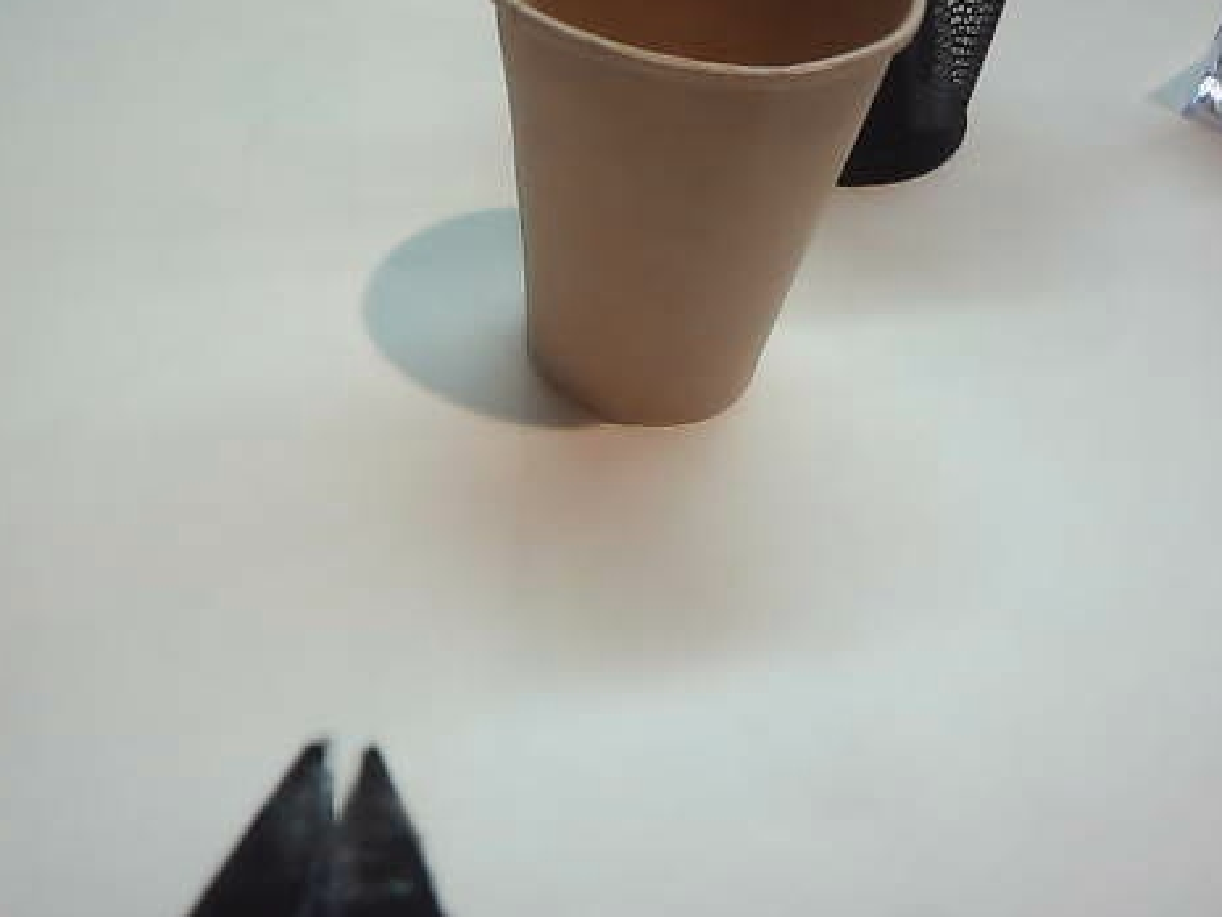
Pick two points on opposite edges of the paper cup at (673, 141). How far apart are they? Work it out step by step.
Physical span ≈ 6.4 cm
Edges: (504, 60), (819, 212)
Span in the image = sqrt((819 - 504)^2 + (212 - 60)^2) = 350 px
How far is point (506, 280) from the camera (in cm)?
29.2
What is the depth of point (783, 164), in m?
0.203
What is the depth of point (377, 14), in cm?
38.9
